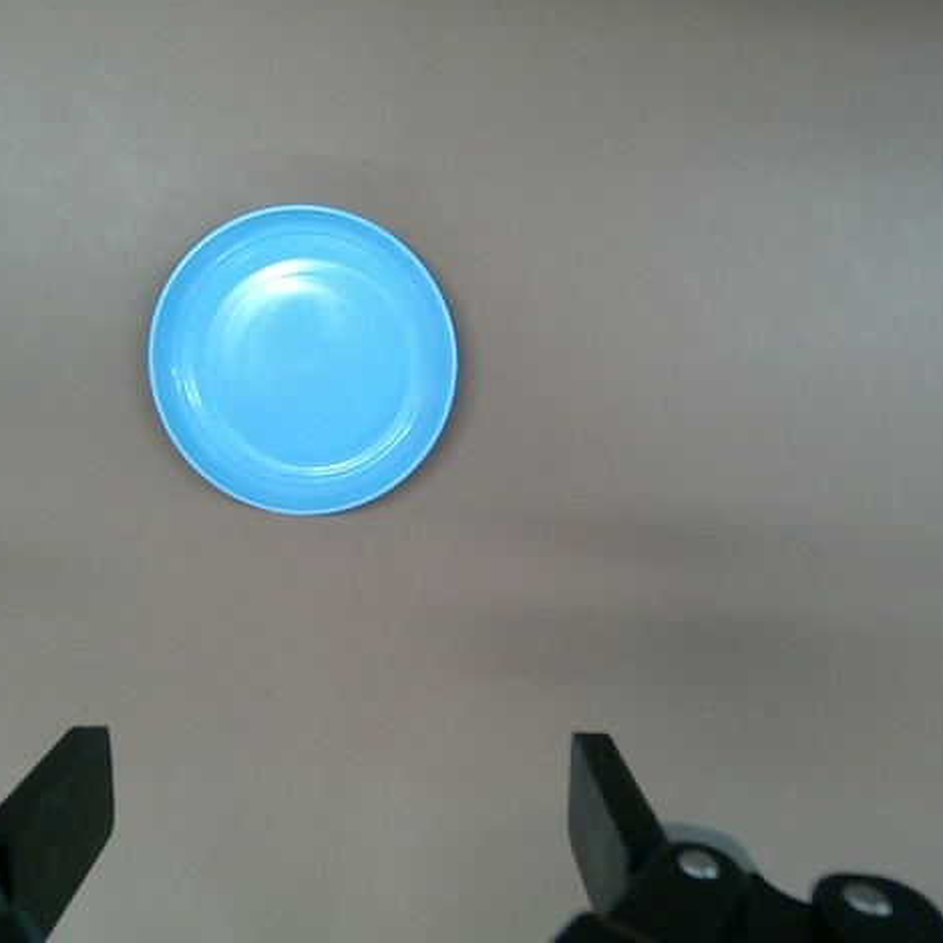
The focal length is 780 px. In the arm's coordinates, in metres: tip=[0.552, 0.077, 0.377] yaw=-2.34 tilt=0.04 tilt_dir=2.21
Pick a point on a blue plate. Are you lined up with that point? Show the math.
Blue plate: at (302, 344)
Spot straight below the gripper: (381, 468)
Offset right in the image ≈ -0.051 m
Offset up in the image ≈ 0.083 m
Image right, in the arm's axes = (cos(yaw), sin(yaw)) = (cos(-2.34), sin(-2.34)) = (-0.696, -0.718)
Image up, in the arm's axes = (-sin(yaw), cos(yaw)) = (0.718, -0.696)
Move = offset right × image right + offset up × image up = -0.051 × (-0.696, -0.718) + 0.083 × (0.718, -0.696) = (0.095, -0.021) m
Target = tip + move = (0.552, 0.077) + (0.095, -0.021) = (0.647, 0.056) m
Length of the move = √(0.095² + (-0.021)²) = 0.097 m
Lined up (within 0.02 m)? 0.097 ≥ 0.02, so no
